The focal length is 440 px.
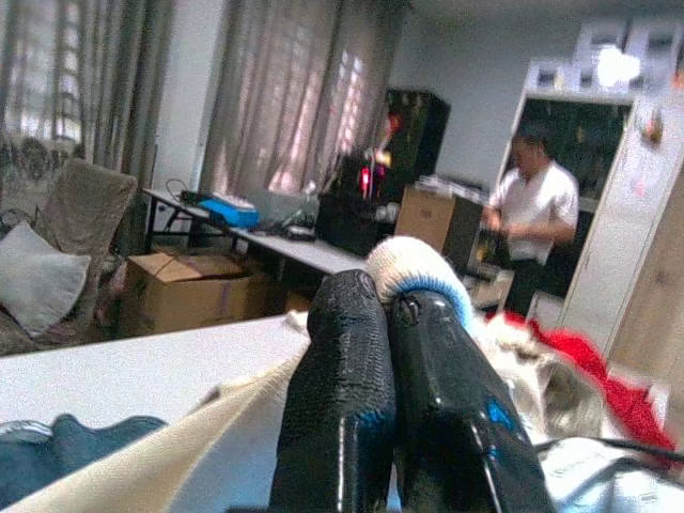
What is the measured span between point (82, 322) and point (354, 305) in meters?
1.35

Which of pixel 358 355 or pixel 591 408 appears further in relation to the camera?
pixel 591 408

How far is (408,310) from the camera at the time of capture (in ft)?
0.26

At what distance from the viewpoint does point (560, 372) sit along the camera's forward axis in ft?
2.45

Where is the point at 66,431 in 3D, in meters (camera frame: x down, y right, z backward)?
(0.151, -0.241, -0.379)

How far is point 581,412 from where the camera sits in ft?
2.40

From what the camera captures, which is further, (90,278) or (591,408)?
(90,278)

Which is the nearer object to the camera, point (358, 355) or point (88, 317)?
point (358, 355)

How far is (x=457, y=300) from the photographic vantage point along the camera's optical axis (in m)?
0.09

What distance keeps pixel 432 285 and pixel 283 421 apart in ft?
0.13

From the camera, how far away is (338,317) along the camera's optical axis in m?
0.07

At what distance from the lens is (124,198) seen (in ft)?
4.08

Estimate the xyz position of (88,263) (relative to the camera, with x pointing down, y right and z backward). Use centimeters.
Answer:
(1.4, -69.9, -118.7)

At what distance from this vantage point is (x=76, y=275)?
115.7 cm

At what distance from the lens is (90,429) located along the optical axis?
388mm

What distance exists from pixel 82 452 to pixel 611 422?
79.3 cm

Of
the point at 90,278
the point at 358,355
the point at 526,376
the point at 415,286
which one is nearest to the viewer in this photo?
the point at 358,355

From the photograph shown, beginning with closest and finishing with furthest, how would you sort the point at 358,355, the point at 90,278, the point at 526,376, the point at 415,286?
the point at 358,355 < the point at 415,286 < the point at 526,376 < the point at 90,278

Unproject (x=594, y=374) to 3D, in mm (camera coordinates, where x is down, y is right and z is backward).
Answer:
(229, 495, -851)

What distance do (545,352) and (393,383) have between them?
830 mm

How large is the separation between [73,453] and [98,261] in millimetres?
980

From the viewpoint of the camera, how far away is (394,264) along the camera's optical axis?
93 millimetres
